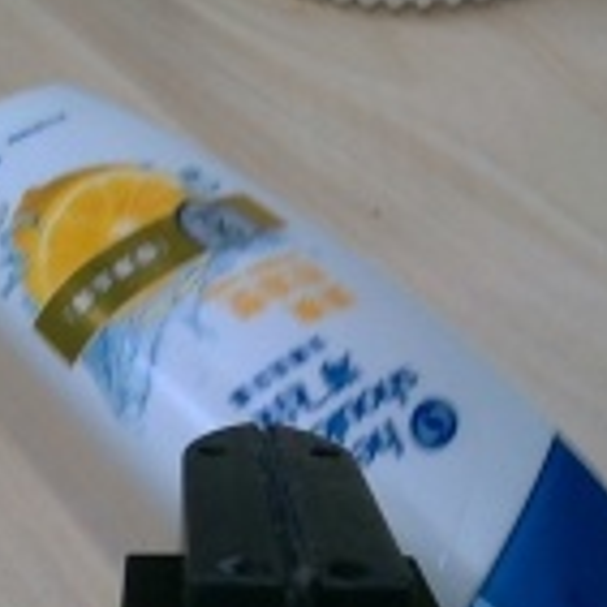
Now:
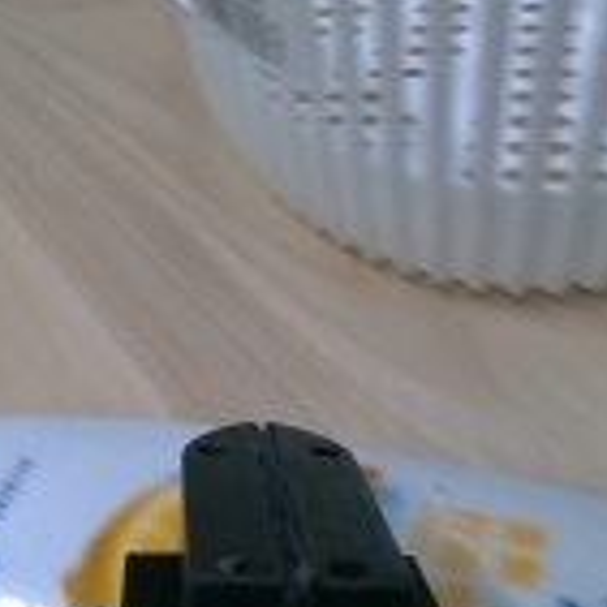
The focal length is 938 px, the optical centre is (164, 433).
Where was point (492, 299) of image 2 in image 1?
[405, 13]
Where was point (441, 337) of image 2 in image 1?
[368, 43]
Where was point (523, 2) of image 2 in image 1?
out of view
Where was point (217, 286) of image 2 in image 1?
[193, 26]
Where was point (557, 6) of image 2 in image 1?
out of view
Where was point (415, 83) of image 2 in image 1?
out of view
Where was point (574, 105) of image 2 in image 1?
out of view
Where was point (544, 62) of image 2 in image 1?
out of view
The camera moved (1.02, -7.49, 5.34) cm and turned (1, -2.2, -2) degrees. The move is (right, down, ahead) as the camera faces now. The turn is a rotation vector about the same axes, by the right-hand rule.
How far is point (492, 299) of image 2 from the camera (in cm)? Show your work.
Match in image 1: (405, 13)
Lens distortion: small
Corrected for the turn = (405, 13) rotated by (-1, 2.2, 2) degrees = (456, 37)
Disparity in y = 37 − 299 = -262 px
Pixels from centre = 37 − 433 = -396 px
Depth = (focal length × move down − pixels from centre × move ahead) ÷ disparity = (938 × (-7.49) − (-396) × 5.34) ÷ (-262) = (-7025.62 − (-2114.64)) ÷ (-262) = -4910.98 ÷ (-262) = 18.7 cm
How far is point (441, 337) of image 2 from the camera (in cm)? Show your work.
Match in image 1: (368, 43)
Lens distortion: small
Corrected for the turn = (368, 43) rotated by (-1, 2.2, 2) degrees = (418, 66)
Disparity in y = 66 − 337 = -271 px
Pixels from centre = 66 − 433 = -367 px
Depth = (focal length × move down − pixels from centre × move ahead) ÷ disparity = (938 × (-7.49) − (-367) × 5.34) ÷ (-271) = (-7025.62 − (-1959.78)) ÷ (-271) = -5065.84 ÷ (-271) = 18.7 cm
